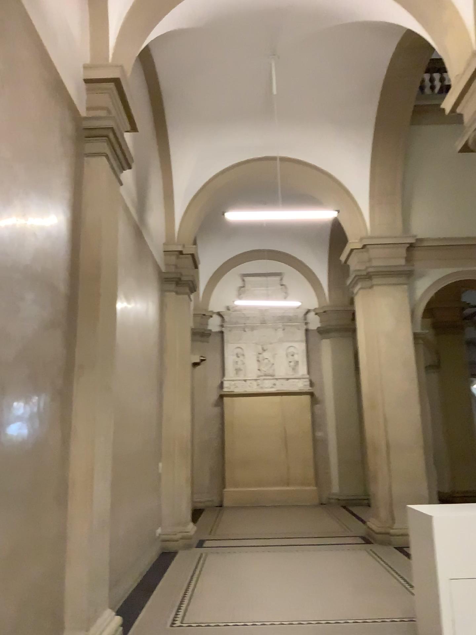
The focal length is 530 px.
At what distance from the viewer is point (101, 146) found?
14.9ft

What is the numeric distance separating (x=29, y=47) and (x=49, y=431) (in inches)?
97.2

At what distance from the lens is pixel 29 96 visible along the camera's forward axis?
10.8 ft

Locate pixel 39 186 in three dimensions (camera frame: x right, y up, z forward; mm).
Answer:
(-1282, 834, 3410)

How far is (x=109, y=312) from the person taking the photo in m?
4.29

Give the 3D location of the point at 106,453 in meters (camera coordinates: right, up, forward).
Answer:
(-1.02, -1.06, 4.07)

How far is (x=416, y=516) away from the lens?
405 centimetres

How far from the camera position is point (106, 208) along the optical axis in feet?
14.6

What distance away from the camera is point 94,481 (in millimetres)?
3965

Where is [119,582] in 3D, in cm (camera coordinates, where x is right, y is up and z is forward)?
(-103, -230, 456)

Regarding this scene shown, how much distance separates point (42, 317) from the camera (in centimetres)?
340

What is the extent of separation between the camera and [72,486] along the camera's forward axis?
3.79 m

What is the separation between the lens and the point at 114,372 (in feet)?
14.4

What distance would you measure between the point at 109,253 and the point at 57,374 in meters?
1.19

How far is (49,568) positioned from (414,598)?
2798 millimetres
